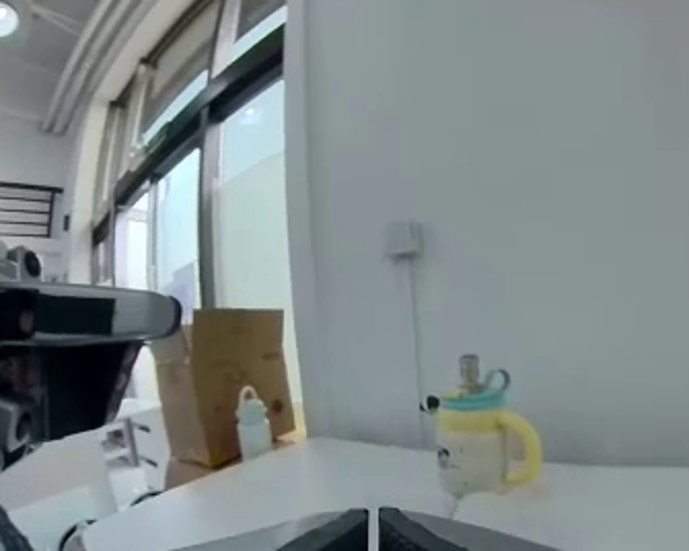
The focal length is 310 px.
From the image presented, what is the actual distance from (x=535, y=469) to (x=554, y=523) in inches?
3.06

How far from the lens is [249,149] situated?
1.77 metres

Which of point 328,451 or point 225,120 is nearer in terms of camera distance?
point 328,451

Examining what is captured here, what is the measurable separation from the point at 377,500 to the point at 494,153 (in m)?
0.75

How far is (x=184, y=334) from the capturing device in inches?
30.03

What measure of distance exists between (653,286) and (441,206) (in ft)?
1.59

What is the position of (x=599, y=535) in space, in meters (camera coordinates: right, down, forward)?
(0.282, 0.265, 0.193)

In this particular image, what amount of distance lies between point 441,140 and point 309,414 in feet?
2.70

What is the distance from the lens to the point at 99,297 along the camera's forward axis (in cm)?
13.5

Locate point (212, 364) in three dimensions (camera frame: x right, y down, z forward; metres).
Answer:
(-0.361, 0.228, 0.786)

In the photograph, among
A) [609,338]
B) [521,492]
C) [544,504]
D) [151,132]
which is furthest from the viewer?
[151,132]

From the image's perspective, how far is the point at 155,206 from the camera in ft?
7.77

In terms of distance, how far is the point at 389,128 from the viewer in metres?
0.84

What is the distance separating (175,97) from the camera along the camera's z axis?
255.1 cm

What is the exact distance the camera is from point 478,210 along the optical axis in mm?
678

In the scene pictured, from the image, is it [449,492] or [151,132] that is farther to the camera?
[151,132]

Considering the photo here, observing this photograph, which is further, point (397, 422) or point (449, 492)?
point (397, 422)

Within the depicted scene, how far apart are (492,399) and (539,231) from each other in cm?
40.0

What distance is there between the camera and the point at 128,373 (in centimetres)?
16.8

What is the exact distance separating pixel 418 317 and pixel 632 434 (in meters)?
0.54

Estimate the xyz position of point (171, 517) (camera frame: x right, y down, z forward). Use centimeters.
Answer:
(-30.1, 37.7, 37.6)

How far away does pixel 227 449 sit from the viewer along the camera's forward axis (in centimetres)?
73.9

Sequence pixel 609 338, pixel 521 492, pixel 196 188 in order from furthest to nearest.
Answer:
1. pixel 196 188
2. pixel 609 338
3. pixel 521 492
